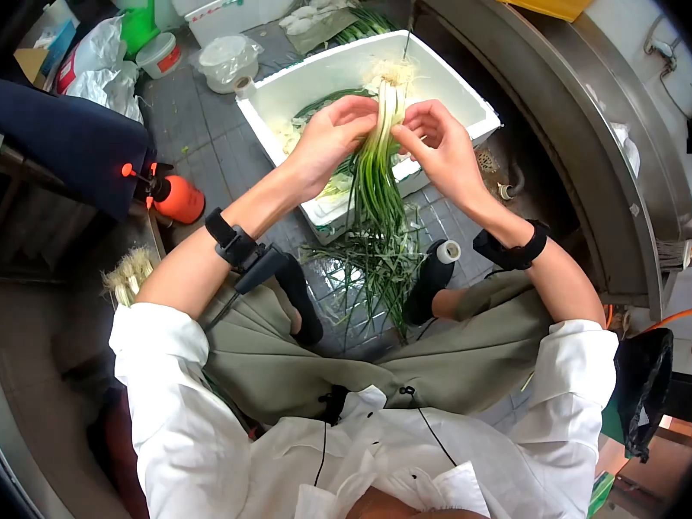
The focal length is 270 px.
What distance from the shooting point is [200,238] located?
9.31 inches

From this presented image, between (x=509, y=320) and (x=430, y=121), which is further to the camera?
(x=509, y=320)

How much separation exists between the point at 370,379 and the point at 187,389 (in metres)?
0.30

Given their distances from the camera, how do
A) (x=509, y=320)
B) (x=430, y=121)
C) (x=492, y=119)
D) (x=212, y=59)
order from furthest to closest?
(x=212, y=59) > (x=492, y=119) > (x=509, y=320) > (x=430, y=121)

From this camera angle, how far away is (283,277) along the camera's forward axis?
0.79 metres

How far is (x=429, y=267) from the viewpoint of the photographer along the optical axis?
79.6 cm

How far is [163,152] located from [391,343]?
1162mm

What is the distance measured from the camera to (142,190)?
0.57 m

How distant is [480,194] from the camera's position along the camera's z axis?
0.26m

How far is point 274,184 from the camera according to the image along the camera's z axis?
0.25 metres

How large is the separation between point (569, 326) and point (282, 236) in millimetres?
777

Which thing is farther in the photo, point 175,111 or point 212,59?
point 175,111

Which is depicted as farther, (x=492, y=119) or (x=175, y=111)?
(x=175, y=111)

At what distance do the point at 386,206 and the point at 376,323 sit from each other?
0.52 metres

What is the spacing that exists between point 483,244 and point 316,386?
12.95 inches

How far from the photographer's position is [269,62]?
36.35 inches

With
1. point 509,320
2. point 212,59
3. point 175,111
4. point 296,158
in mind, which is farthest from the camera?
point 175,111

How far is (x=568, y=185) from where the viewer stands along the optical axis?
0.62 m

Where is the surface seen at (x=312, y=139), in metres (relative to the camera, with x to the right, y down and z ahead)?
(-0.034, -0.122, 0.246)

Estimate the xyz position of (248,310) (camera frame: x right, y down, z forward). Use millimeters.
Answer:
(-140, 74, 359)

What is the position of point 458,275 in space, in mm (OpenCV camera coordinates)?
(386, 55, 847)

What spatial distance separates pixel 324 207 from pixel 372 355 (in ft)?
1.66

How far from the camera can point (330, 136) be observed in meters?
0.24
